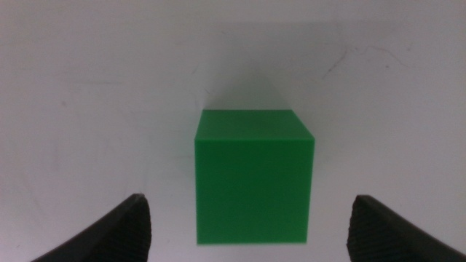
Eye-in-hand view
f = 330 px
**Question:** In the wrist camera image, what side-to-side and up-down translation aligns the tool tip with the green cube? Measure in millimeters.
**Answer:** Roughly 2 mm right and 6 mm up.

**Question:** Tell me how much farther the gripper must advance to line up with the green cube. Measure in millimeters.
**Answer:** Roughly 21 mm ahead of the tips.

